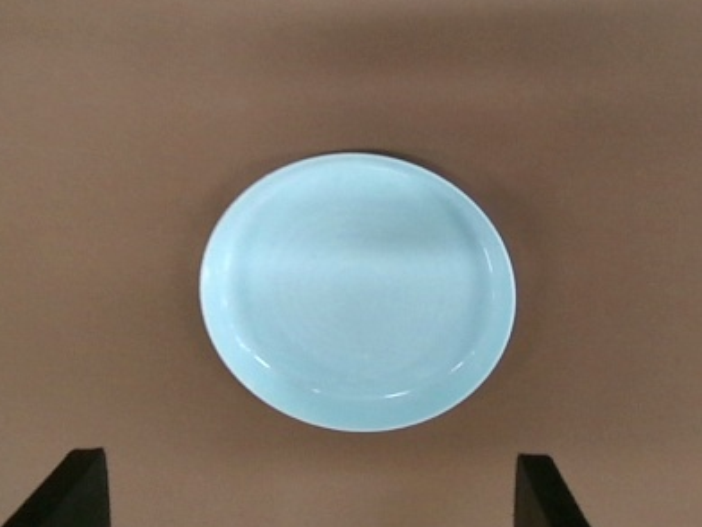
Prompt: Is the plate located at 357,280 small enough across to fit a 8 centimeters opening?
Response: no

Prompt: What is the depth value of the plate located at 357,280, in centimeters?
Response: 41.9

